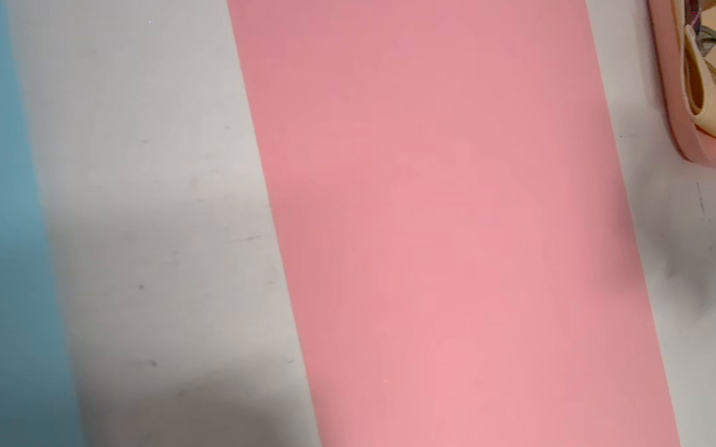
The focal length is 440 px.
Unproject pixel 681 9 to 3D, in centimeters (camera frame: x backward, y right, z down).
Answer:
(-27.9, 20.3, -12.4)

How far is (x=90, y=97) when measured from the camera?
0.327 ft

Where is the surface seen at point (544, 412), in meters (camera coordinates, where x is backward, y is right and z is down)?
(-0.161, 0.073, 0.069)

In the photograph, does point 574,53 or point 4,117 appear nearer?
point 4,117

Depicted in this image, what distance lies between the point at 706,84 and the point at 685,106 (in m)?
0.02

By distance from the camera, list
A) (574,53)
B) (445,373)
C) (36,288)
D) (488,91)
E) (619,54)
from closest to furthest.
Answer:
(36,288) → (445,373) → (488,91) → (574,53) → (619,54)

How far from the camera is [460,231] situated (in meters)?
0.15

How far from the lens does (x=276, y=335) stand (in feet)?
0.36

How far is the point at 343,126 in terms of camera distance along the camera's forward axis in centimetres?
13.6

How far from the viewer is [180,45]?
11.3 centimetres

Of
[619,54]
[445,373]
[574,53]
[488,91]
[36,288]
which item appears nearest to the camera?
[36,288]

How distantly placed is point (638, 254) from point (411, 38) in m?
0.17

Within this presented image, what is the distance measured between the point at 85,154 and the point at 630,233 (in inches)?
9.62

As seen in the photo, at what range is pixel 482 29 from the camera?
0.615 ft

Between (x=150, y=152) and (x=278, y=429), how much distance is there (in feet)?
0.22

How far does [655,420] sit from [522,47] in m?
0.18

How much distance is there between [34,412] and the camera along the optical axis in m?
0.08

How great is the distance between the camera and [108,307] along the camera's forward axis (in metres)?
0.09

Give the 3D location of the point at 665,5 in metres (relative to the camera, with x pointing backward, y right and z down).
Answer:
(-0.294, 0.202, -0.132)

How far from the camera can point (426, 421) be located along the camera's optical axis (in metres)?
0.13

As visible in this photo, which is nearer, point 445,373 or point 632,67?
point 445,373

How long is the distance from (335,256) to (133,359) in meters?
0.05

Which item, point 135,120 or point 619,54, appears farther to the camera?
point 619,54
